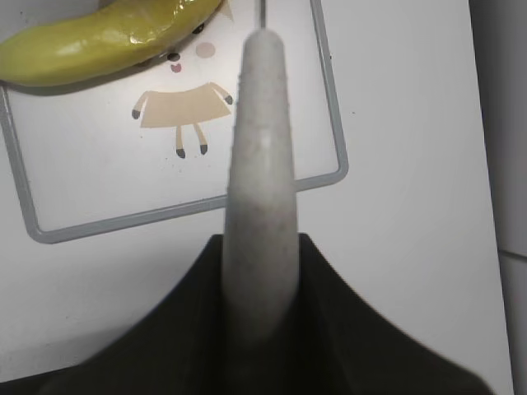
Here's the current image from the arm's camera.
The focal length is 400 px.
pointing at the handle at (259, 189): required horizontal and vertical move
Answer in cm. Digits only. Use signs: + is right and down. -0.1, -3.5
